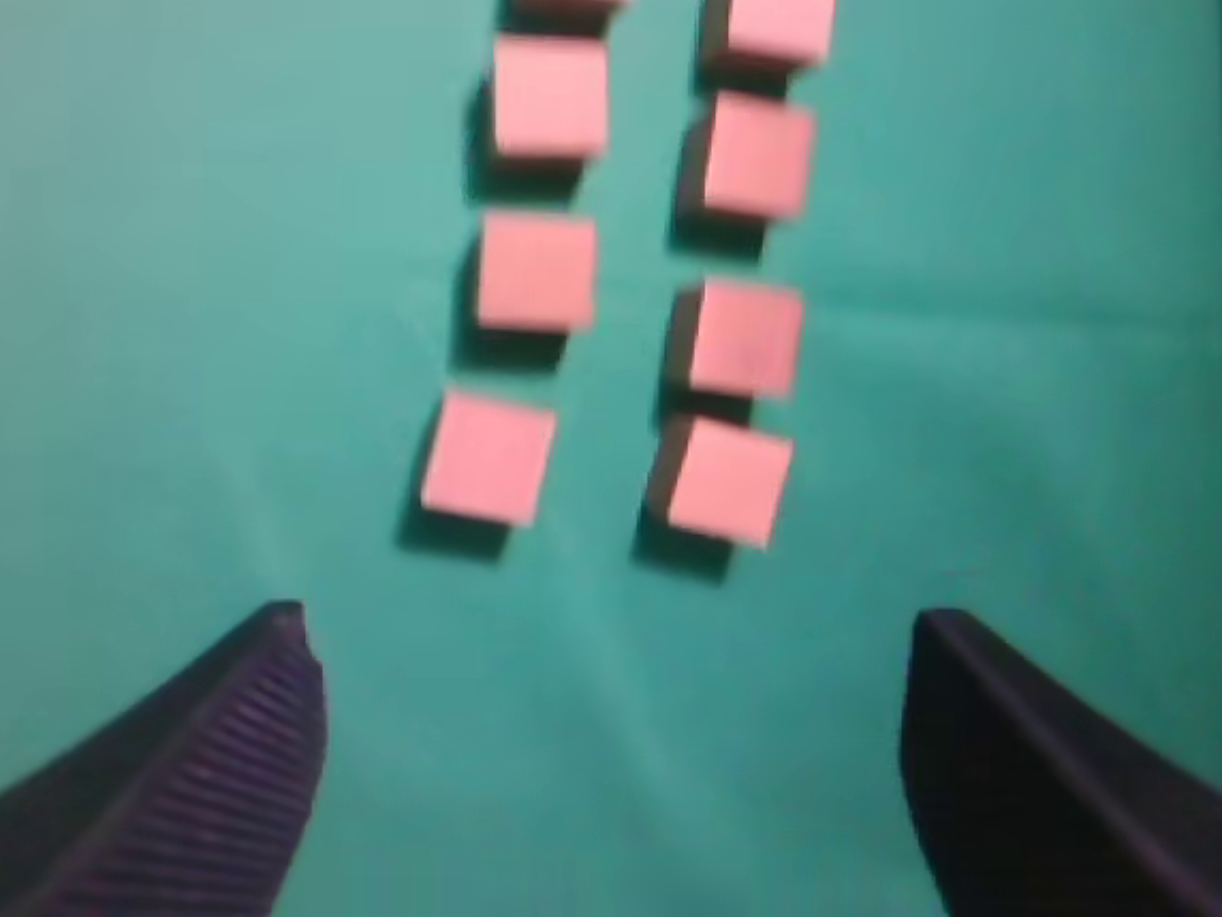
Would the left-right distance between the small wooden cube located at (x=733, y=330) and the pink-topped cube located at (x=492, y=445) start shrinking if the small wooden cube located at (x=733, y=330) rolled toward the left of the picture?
yes

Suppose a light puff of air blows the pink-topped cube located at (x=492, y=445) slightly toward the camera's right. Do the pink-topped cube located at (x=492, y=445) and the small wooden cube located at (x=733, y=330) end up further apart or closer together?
closer together

